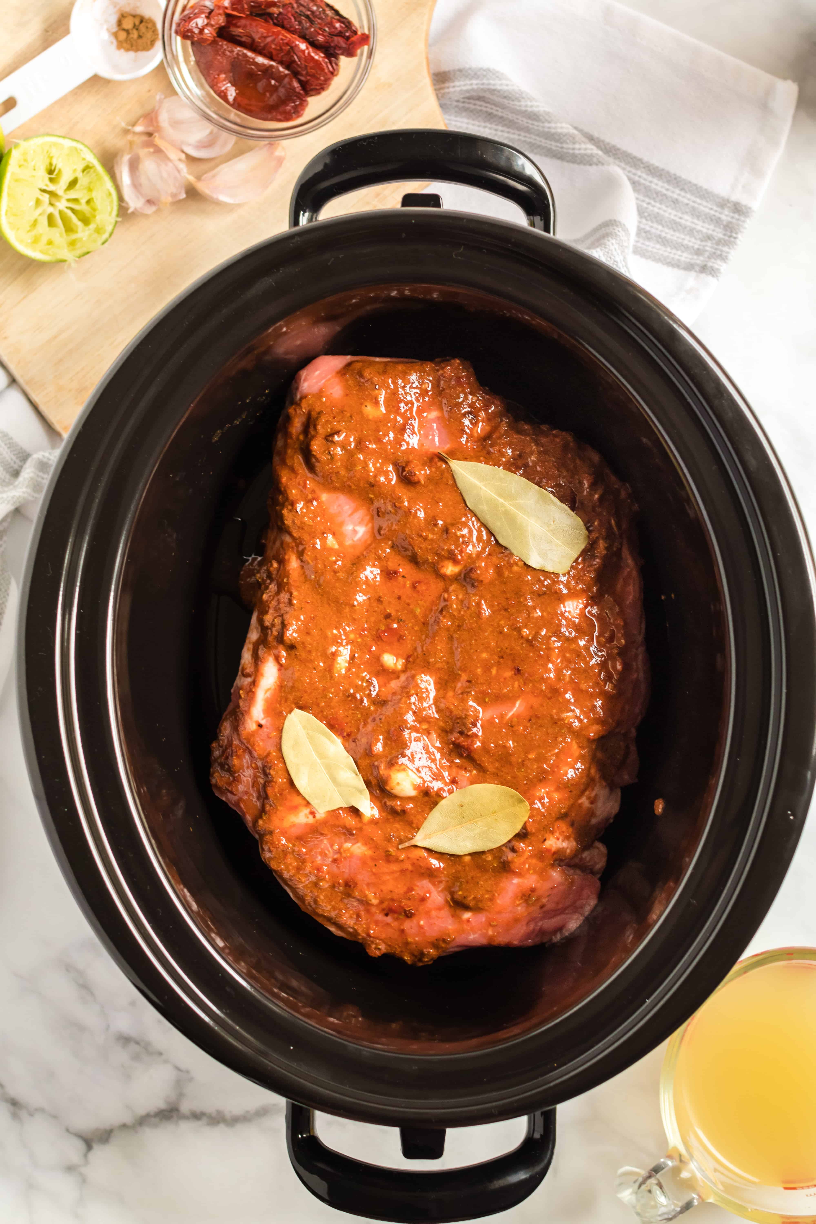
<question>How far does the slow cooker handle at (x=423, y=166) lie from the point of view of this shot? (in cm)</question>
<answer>43.8 centimeters</answer>
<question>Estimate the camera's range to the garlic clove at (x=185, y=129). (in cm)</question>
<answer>52.1 centimeters</answer>
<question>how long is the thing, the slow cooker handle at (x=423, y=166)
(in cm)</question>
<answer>8.6 centimeters</answer>
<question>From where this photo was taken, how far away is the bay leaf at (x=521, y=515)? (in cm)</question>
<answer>43.8 centimeters</answer>
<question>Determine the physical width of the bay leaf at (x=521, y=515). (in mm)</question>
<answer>24 millimeters</answer>
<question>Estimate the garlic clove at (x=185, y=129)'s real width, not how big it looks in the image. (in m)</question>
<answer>0.018 meters</answer>
